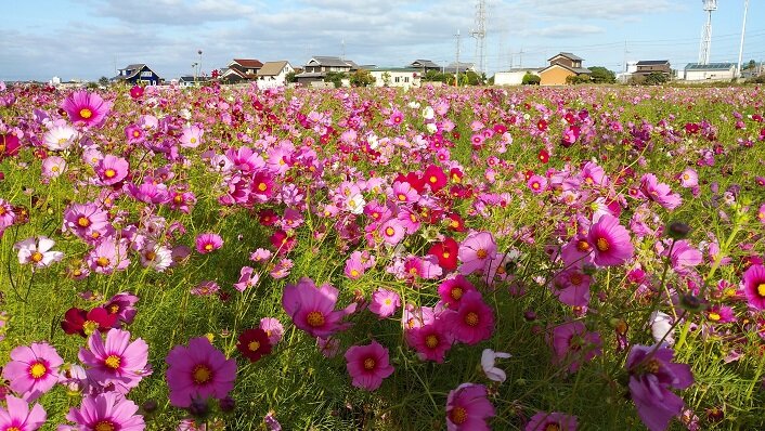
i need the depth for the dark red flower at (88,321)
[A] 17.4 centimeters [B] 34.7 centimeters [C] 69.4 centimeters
[C] 69.4 centimeters

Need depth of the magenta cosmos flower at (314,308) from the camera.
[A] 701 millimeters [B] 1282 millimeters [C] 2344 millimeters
[A] 701 millimeters

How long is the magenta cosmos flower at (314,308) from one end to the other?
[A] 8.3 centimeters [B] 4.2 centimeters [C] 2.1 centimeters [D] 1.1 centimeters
[A] 8.3 centimeters

